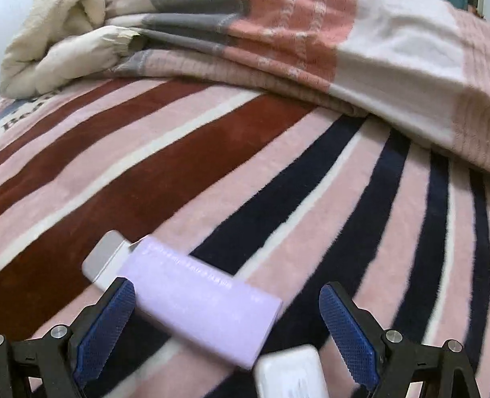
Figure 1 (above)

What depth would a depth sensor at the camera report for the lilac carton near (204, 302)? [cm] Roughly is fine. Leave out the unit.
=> 11
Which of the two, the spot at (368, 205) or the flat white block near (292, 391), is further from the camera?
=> spot at (368, 205)
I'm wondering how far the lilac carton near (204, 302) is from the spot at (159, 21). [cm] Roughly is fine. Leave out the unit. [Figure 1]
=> 45
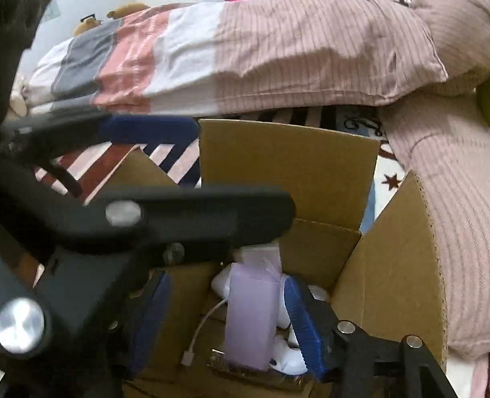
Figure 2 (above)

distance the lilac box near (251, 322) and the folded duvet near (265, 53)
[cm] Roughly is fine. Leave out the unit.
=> 43
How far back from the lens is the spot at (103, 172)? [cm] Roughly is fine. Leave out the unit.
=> 44
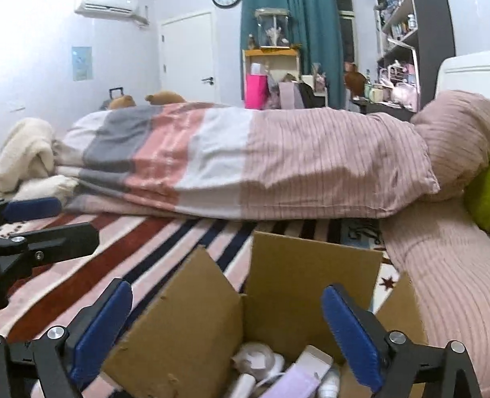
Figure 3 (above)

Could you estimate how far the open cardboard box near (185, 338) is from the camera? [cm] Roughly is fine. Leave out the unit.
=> 17
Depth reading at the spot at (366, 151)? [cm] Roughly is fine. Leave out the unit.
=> 47
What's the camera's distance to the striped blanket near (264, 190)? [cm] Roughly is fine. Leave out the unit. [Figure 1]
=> 20
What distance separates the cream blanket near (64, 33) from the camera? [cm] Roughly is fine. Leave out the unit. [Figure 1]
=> 36
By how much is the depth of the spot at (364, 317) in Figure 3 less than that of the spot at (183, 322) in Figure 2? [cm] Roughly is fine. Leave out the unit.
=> 13
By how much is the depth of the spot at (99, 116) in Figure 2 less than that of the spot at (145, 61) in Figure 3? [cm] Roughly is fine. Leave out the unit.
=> 271
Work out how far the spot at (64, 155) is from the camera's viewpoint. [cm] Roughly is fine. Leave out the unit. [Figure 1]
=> 23
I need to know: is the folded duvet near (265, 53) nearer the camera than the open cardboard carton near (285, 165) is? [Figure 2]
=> no
